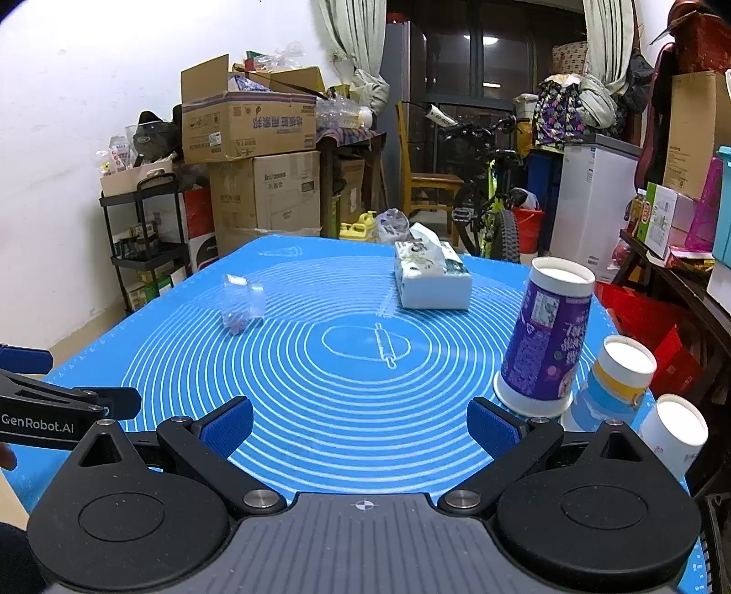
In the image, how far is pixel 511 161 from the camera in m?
0.940

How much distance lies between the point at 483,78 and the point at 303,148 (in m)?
2.359

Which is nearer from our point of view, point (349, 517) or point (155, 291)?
point (349, 517)

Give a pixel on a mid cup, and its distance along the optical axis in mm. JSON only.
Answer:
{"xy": [612, 384], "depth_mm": 203}

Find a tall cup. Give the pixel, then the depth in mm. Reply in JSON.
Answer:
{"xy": [543, 343], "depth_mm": 244}

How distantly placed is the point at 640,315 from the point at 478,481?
1.162m

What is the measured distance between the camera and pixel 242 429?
0.121m

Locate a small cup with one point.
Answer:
(674, 433)

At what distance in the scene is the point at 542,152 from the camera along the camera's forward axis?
180.5 cm

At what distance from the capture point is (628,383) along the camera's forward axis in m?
0.193

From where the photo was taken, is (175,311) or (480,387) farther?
(175,311)

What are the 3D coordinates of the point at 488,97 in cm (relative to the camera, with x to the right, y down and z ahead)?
(112.2, -203.2, 247.5)

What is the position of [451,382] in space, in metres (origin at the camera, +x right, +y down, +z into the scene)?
(0.082, 0.059, 0.315)

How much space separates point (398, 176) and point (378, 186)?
0.944 feet

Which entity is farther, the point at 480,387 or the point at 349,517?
the point at 480,387

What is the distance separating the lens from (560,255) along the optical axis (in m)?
1.621

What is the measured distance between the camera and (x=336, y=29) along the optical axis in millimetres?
1530

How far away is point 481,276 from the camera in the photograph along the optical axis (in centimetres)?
54.4

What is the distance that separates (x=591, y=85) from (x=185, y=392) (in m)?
2.181

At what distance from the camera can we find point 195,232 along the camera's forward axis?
1.168 m
